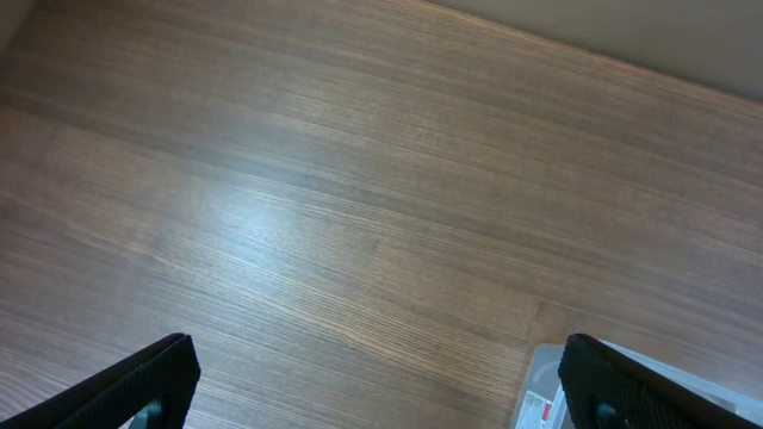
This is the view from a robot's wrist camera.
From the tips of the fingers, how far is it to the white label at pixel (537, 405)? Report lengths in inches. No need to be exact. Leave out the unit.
12
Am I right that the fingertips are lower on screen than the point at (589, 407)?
no
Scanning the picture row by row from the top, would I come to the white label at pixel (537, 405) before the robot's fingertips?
no
